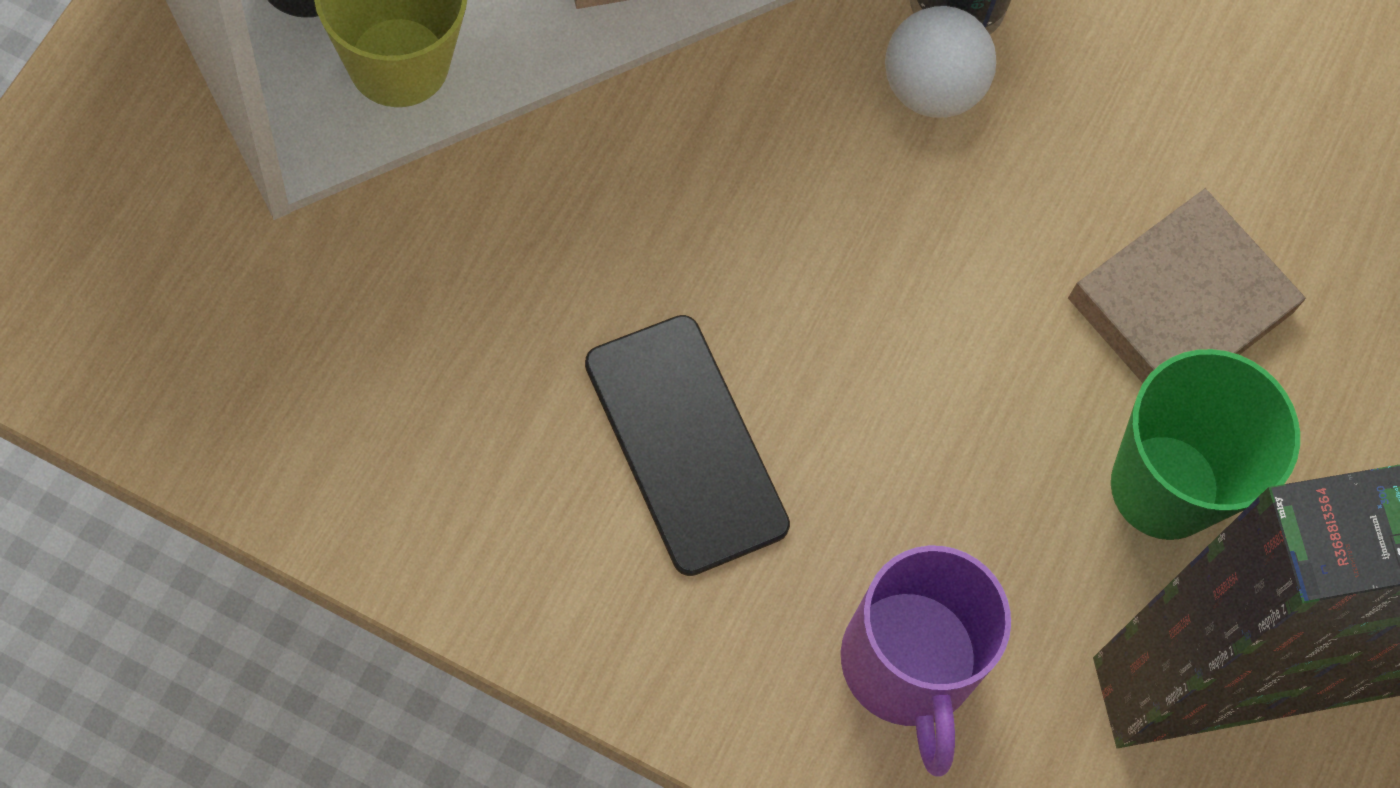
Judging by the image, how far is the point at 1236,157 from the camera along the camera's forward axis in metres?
1.362

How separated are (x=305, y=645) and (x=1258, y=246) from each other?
44.62 inches

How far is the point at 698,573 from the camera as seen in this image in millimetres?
1241

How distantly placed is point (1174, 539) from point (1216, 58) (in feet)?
1.050

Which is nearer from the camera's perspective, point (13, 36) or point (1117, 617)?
point (1117, 617)

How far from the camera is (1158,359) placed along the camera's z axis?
4.212ft

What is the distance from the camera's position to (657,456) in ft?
4.126

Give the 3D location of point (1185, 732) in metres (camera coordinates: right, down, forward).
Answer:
(0.268, 0.187, 1.219)

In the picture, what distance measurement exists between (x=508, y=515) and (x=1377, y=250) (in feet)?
1.817

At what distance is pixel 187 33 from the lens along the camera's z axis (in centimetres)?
130.2

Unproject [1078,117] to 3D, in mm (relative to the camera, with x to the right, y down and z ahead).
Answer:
(234, -171, 1364)

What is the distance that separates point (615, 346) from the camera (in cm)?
127.9

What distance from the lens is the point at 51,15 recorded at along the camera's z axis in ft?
7.692

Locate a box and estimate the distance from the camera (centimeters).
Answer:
(1186,289), 130.1 centimeters

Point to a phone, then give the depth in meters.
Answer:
[687,445], 1.261 meters

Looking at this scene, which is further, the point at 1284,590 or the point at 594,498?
the point at 594,498

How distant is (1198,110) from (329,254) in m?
0.541

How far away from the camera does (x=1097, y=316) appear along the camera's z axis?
1.301 metres

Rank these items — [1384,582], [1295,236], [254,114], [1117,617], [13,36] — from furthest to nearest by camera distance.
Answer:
[13,36] → [1295,236] → [1117,617] → [254,114] → [1384,582]
